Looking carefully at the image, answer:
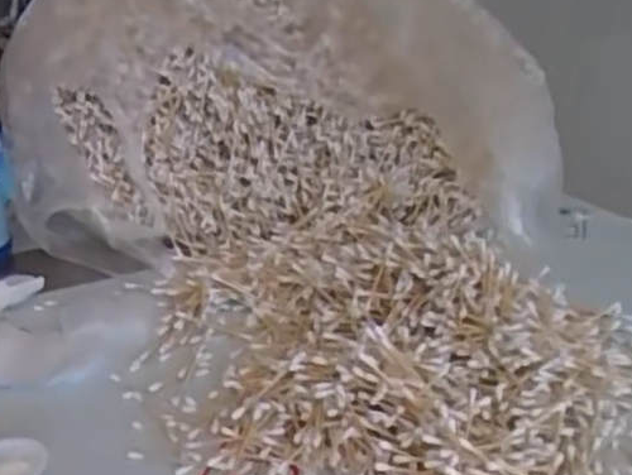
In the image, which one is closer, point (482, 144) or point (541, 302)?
point (541, 302)

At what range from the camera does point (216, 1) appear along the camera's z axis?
923 mm

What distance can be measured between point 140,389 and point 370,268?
0.758ft

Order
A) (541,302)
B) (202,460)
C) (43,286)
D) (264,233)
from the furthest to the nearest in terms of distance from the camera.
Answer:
1. (264,233)
2. (43,286)
3. (541,302)
4. (202,460)

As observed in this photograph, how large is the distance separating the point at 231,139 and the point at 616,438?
0.484 m

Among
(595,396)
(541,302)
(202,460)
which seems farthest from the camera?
(541,302)

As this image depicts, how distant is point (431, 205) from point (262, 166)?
182 mm

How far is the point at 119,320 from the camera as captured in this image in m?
0.760

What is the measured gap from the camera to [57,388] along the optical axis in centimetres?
67.1

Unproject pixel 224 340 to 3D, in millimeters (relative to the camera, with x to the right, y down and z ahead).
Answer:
(-78, 87, 729)

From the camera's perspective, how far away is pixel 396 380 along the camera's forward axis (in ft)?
1.973

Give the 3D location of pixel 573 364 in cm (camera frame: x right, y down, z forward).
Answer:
(18.9, 9.4, 65.4)

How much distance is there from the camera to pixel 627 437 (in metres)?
0.608

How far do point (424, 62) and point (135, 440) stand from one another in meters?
0.524

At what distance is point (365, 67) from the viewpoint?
3.074 ft

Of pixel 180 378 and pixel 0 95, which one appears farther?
pixel 0 95

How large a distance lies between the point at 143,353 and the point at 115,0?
420 millimetres

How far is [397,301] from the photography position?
0.747m

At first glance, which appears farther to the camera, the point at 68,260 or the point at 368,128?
the point at 368,128

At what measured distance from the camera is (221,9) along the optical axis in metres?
0.925

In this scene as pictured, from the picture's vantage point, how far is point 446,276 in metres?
0.719

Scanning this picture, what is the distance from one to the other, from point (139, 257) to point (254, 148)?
17.0cm

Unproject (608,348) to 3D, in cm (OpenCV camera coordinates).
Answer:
(22.8, 8.6, 69.2)
